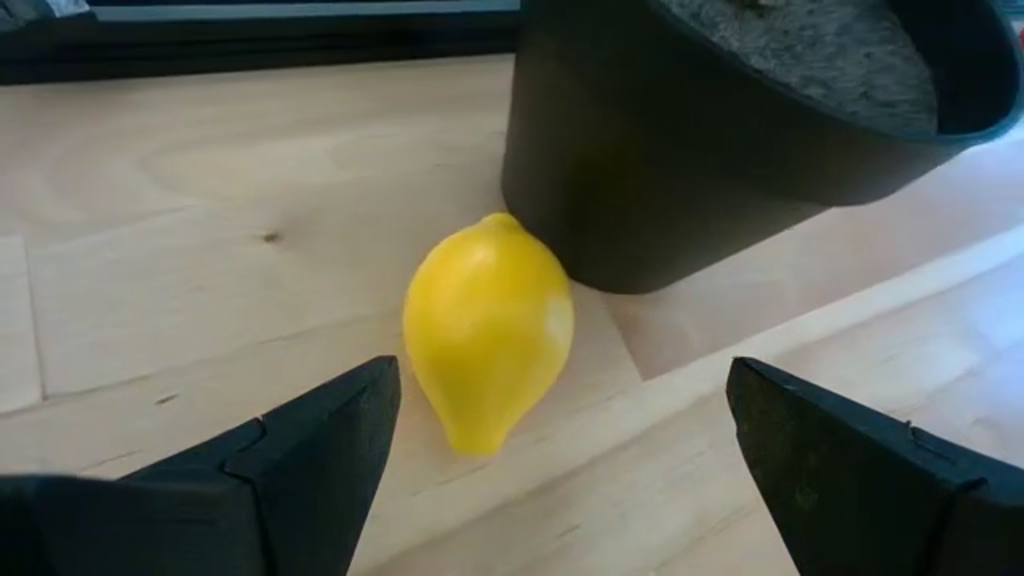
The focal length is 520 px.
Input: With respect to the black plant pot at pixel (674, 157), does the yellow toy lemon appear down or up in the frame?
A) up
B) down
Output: B)
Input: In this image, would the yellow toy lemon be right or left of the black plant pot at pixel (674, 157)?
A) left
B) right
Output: A)
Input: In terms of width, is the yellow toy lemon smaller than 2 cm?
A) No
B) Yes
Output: A)
